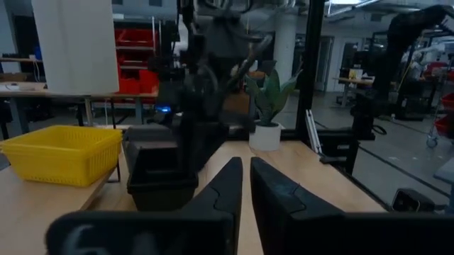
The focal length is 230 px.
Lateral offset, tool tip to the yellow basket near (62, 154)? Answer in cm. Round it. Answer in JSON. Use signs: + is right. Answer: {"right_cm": -29}
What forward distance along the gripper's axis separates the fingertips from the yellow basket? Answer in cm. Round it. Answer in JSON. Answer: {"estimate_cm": 24}
